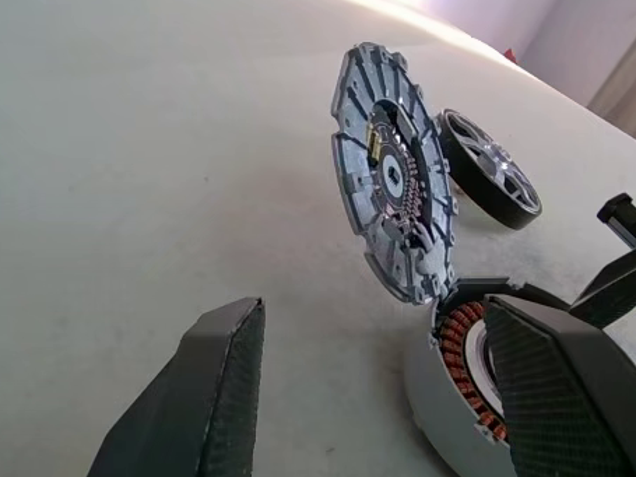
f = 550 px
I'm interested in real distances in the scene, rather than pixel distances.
(1) How far apart, point to point, are the spot at pixel x=386, y=431 and the spot at pixel x=604, y=319? Use a full sentence.
Solution: Measured point to point, the spot at pixel x=386, y=431 and the spot at pixel x=604, y=319 are 0.095m apart.
(2) From where this photo was taken, how far away is the spot at pixel x=45, y=330? Tell me briefly.
Solution: The depth of the spot at pixel x=45, y=330 is 0.157m.
(3) Quick one: the spot at pixel x=386, y=431 or the spot at pixel x=533, y=329, which is farther out from the camera? Use a full sentence.
Solution: In terms of distance to the camera, between the spot at pixel x=533, y=329 and the spot at pixel x=386, y=431 the larger belongs to the spot at pixel x=386, y=431.
(4) Between the spot at pixel x=610, y=202 and the spot at pixel x=210, y=101, how much farther out is the latter? Use a full sentence.
Solution: The spot at pixel x=210, y=101 is farther from the camera than the spot at pixel x=610, y=202 by 0.070m.
(5) How far is the spot at pixel x=45, y=330 from the spot at pixel x=210, y=101? Use a full sentence.
Solution: The direct distance between the spot at pixel x=45, y=330 and the spot at pixel x=210, y=101 works out to 0.177m.
